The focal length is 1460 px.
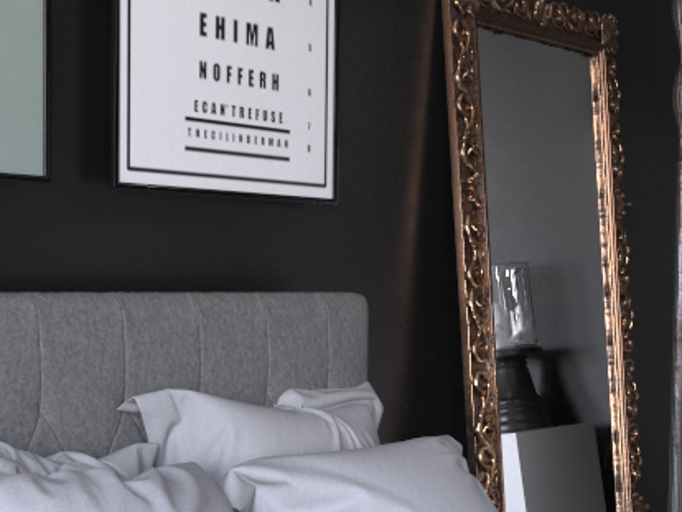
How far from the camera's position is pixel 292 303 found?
3391 mm

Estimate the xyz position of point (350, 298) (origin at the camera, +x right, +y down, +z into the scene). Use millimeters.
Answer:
(21, 105, 3584)

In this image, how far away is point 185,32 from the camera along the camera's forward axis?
3.25 meters

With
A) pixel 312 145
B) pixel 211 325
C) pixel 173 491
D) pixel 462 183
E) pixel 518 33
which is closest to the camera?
pixel 173 491

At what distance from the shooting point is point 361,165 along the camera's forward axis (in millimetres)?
3874

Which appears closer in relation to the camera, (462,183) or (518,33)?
(462,183)

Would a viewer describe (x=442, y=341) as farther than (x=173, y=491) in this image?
Yes

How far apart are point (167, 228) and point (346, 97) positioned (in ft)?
2.50

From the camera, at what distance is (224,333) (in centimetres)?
317

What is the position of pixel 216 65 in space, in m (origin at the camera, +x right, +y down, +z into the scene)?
(-0.28, -0.43, 3.33)

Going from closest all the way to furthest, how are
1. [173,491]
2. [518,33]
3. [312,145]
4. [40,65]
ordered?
1. [173,491]
2. [40,65]
3. [312,145]
4. [518,33]

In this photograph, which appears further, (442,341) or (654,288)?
(654,288)

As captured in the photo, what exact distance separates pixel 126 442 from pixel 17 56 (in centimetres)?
79

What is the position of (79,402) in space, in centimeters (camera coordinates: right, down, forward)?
(-51, 28, 280)

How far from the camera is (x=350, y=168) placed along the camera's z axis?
3.83 m

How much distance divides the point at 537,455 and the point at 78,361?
1917mm

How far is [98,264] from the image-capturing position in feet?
10.1

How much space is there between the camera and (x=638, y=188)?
5195 millimetres

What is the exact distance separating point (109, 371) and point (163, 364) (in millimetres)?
160

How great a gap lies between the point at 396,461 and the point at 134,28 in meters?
1.07

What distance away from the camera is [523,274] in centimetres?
436

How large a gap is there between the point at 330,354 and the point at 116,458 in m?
0.85

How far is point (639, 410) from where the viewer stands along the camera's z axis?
5222 mm
